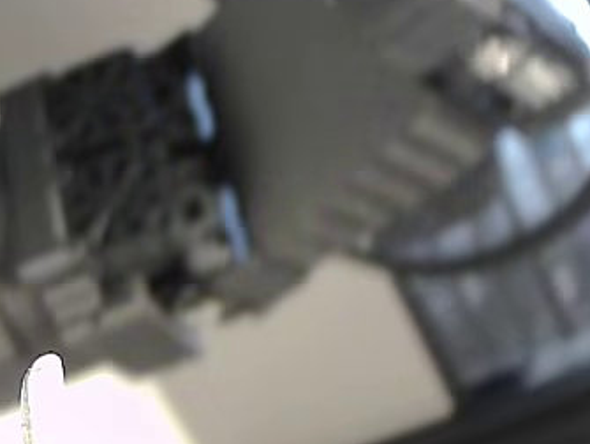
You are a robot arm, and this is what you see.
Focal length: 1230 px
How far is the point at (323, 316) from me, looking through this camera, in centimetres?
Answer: approximately 103.0 cm
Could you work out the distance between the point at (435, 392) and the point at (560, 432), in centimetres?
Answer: approximately 12.0 cm
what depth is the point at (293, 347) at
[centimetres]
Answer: approximately 104.0 cm
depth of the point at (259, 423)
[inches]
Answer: approximately 42.1 in
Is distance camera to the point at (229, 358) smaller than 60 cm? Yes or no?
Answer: no
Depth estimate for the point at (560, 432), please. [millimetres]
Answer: approximately 1032 mm
